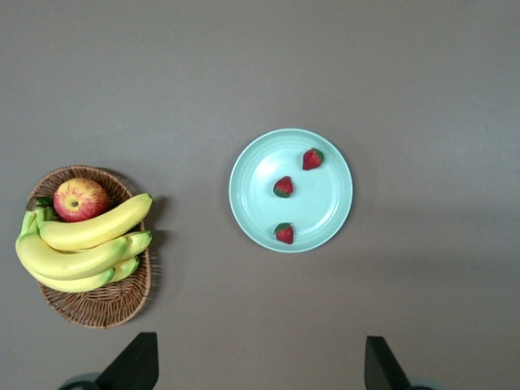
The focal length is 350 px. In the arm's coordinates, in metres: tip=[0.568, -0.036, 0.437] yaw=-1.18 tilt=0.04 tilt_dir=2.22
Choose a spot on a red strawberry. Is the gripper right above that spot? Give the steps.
Red strawberry: pixel (284, 231)
Where the gripper would land: (288, 235)
Offset right in the picture ≈ -0.006 m
Offset up in the picture ≈ 0.006 m
Picture right, in the arm's axes = (cos(yaw), sin(yaw)) = (cos(-1.18), sin(-1.18)) = (0.381, -0.925)
Picture up, in the arm's axes = (-sin(yaw), cos(yaw)) = (0.925, 0.381)
Move = offset right · picture right + offset up · picture up = -0.006 · (0.381, -0.925) + 0.006 · (0.925, 0.381) = (0.003, 0.008) m
Goal = tip + move = (0.568, -0.036) + (0.003, 0.008) = (0.571, -0.028) m
Length of the move = √(0.003² + 0.008²) = 0.009 m
Lined up (within 0.02 m)? 0.009 < 0.02, so yes
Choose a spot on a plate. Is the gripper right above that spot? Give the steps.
Plate: pixel (316, 209)
Where the gripper would land: (288, 235)
Offset right in the picture ≈ 0.046 m
Offset up in the picture ≈ 0.041 m
Picture right, in the arm's axes = (cos(yaw), sin(yaw)) = (cos(-1.18), sin(-1.18)) = (0.381, -0.925)
Picture up, in the arm's axes = (-sin(yaw), cos(yaw)) = (0.925, 0.381)
Move = offset right · picture right + offset up · picture up = 0.046 · (0.381, -0.925) + 0.041 · (0.925, 0.381) = (0.055, -0.027) m
Goal = tip + move = (0.568, -0.036) + (0.055, -0.027) = (0.623, -0.063) m
Length of the move = √(0.055² + (-0.027)²) = 0.061 m
Lined up (within 0.02 m)? 0.061 ≥ 0.02, so no
